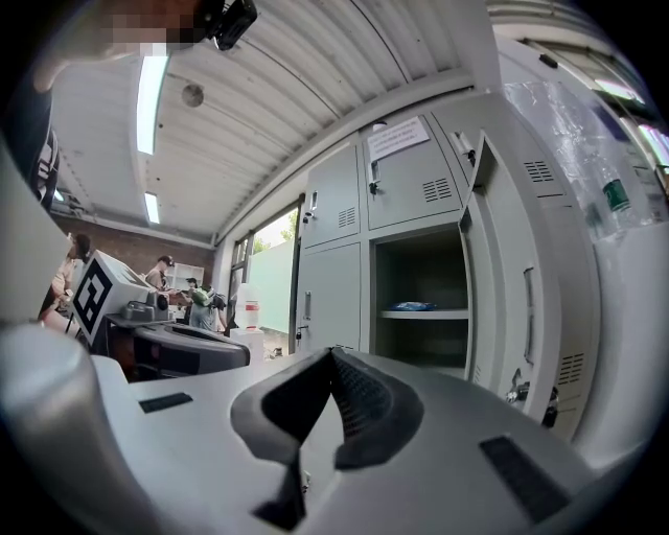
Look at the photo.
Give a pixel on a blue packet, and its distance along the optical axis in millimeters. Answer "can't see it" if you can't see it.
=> <415, 306>, 409 mm
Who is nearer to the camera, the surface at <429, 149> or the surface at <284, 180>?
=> surface at <429, 149>
